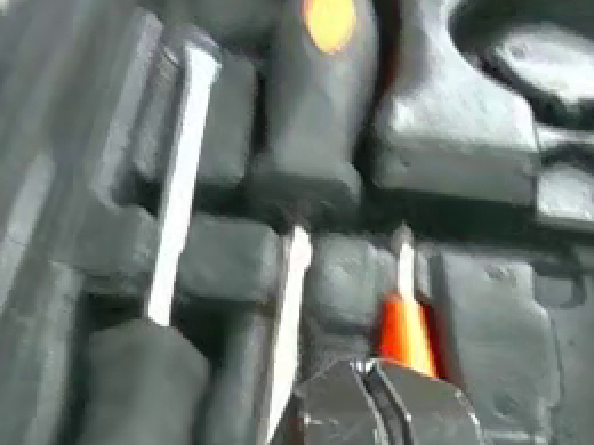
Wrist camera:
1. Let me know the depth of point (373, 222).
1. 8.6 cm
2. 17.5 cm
2
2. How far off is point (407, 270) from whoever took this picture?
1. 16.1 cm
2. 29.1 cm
1
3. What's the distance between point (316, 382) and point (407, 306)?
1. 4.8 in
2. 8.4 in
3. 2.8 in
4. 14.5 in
3
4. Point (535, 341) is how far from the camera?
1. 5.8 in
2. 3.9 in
1
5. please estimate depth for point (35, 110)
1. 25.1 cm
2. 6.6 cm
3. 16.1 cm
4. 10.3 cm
3
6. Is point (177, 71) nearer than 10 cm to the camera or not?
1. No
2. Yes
1
